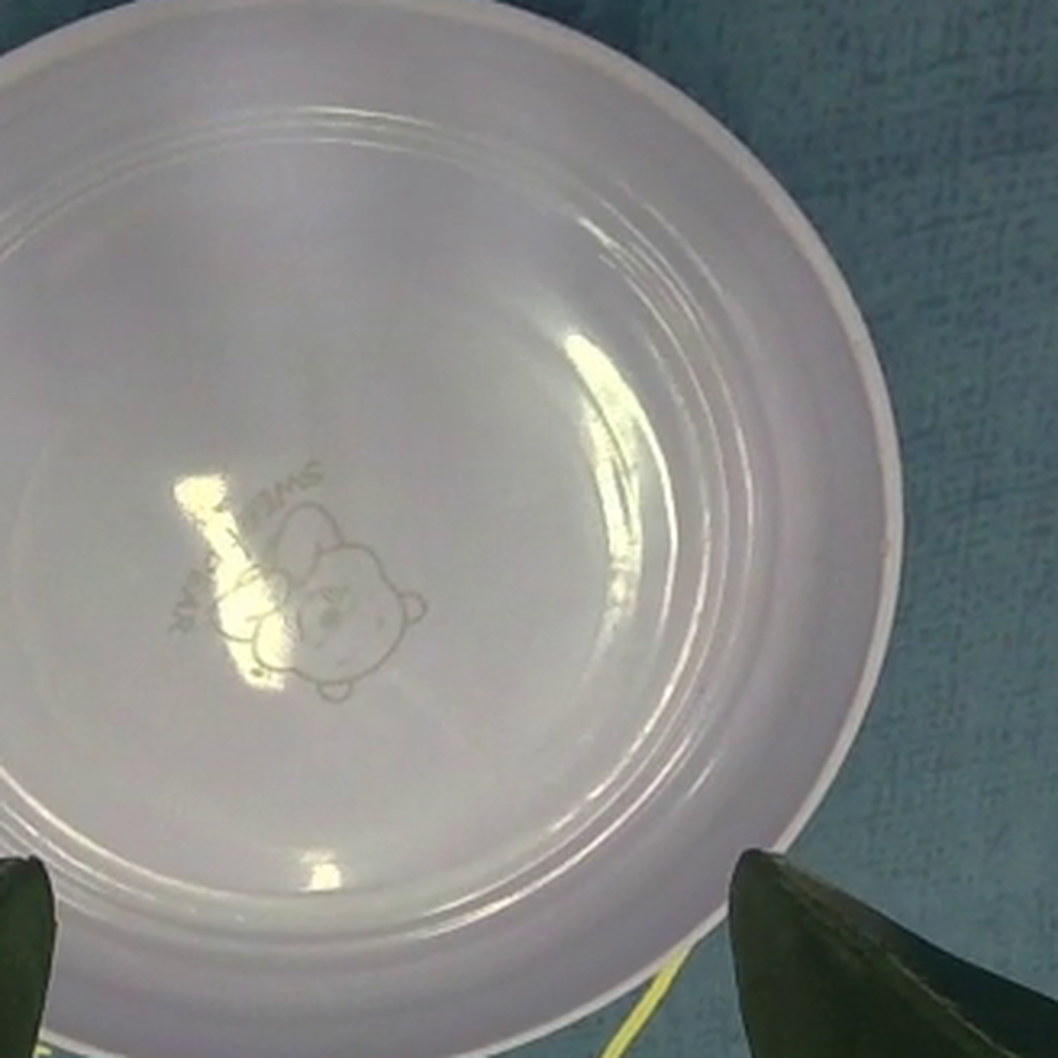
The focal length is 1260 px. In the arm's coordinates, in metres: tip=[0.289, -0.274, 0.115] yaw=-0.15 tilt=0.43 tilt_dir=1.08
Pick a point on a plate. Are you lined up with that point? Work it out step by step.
Plate: pixel (301, 485)
Where the gripper would land: (313, 597)
Gap right in the picture ≈ -0.001 m
Gap up in the picture ≈ 0.022 m
Picture right, in the arm's axes = (cos(yaw), sin(yaw)) = (cos(-0.15), sin(-0.15)) = (0.989, -0.149)
Picture up, in the arm's axes = (-sin(yaw), cos(yaw)) = (0.149, 0.989)
Move = gap right × picture right + gap up × picture up = -0.001 × (0.989, -0.149) + 0.022 × (0.149, 0.989) = (0.002, 0.022) m
Target = tip + move = (0.289, -0.274) + (0.002, 0.022) = (0.291, -0.252) m
Length of the move = √(0.002² + 0.022²) = 0.022 m
Lined up (within 0.02 m)? 0.022 ≥ 0.02, so no
